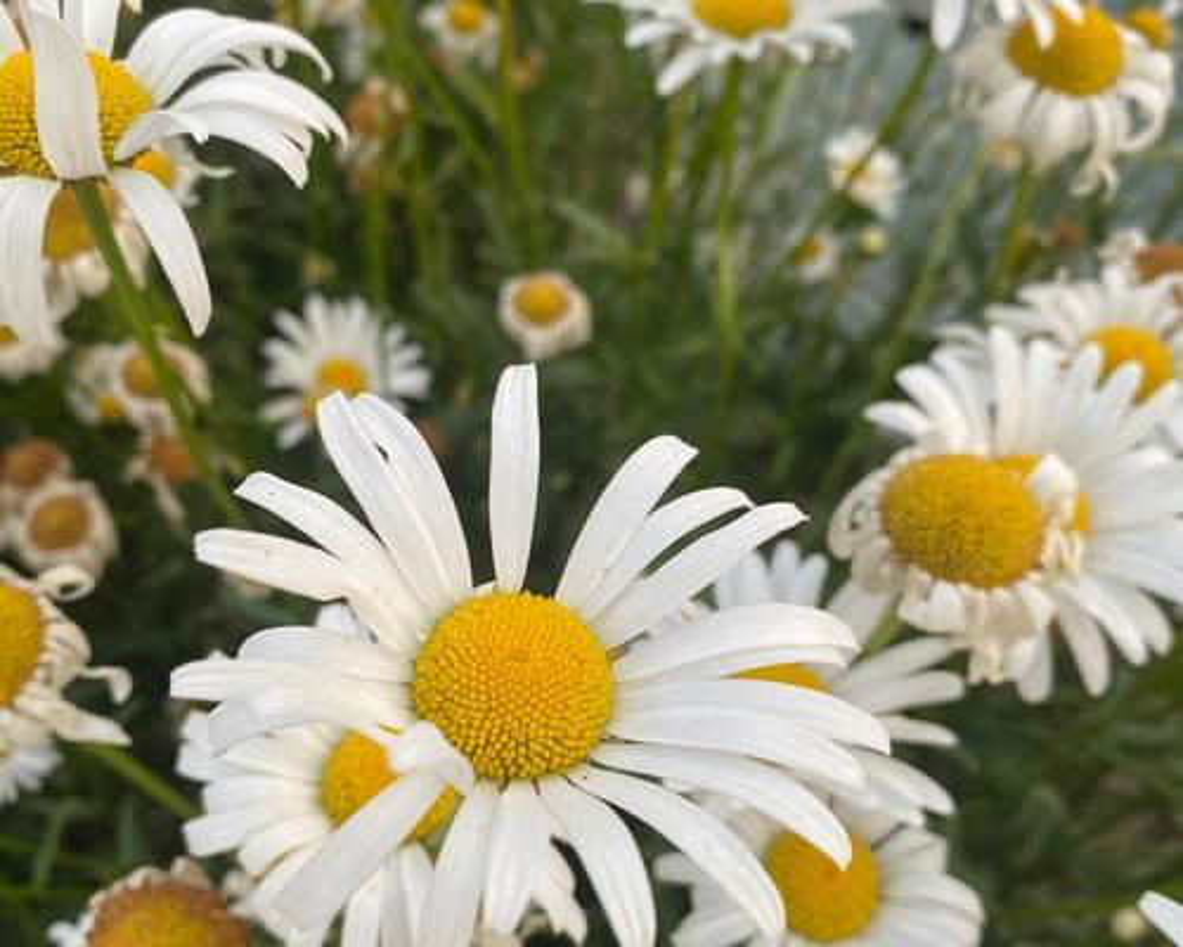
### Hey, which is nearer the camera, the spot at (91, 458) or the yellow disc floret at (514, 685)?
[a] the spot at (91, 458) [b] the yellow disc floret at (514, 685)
[b]

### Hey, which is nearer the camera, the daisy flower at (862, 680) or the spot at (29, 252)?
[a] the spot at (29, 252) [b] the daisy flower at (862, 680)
[a]

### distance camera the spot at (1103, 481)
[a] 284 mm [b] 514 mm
[a]

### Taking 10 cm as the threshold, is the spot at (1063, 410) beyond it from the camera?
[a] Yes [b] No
[a]

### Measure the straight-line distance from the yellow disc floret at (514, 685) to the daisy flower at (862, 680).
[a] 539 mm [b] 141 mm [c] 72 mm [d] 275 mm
[c]

